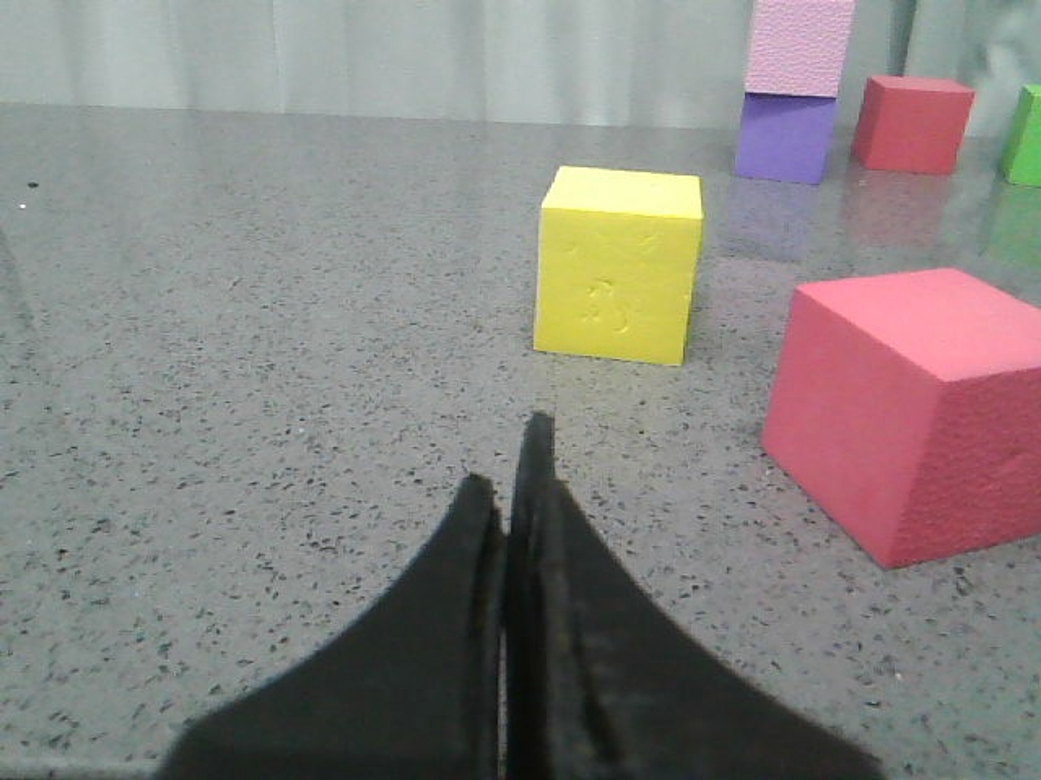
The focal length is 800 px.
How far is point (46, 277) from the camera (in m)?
0.379
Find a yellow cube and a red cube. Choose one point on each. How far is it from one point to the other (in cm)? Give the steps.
Yellow cube: at (620, 262), depth ≈ 30.2 cm
Red cube: at (911, 408), depth ≈ 20.2 cm
Offset in the image plane ≈ 7.8 cm
Depth offset = 30.2 − 20.2 = 10.0 cm
Straight-line distance = √(offset in the image plane² + depth offset²) = √(7.8² + 10.0²) = 12.7 cm
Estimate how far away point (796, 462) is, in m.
0.249
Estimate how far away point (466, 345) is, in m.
0.329
